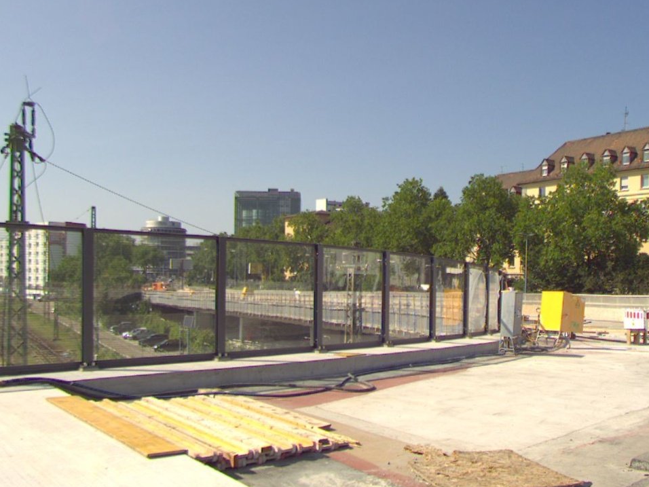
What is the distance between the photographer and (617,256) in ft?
240

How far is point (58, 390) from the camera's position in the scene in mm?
7494

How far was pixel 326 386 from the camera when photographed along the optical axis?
31.1ft

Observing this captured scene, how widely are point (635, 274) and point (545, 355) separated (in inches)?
2412

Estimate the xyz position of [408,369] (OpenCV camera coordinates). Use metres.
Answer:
(1.46, 2.12, 11.55)

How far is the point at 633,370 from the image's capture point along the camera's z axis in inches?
495

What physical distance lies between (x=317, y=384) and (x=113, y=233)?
342 cm

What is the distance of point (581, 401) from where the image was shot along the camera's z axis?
8.93m

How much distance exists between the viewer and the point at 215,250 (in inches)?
405

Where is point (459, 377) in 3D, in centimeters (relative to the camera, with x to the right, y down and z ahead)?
(219, 210, 1073)

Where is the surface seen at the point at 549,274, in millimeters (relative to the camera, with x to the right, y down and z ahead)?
(24992, 3272, 73478)

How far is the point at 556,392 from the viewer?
9.75 metres

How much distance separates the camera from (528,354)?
14.8 meters

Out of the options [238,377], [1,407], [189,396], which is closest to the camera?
[1,407]

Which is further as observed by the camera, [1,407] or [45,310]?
[45,310]

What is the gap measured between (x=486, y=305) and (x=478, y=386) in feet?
27.7

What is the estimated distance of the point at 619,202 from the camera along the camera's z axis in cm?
7666

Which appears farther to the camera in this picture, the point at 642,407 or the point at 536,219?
the point at 536,219

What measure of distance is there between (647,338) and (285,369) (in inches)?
665

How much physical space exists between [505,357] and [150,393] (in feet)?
27.2

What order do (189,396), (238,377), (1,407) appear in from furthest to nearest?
(238,377) → (189,396) → (1,407)

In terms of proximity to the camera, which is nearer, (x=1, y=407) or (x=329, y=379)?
(x=1, y=407)

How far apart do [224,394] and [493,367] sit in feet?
19.0
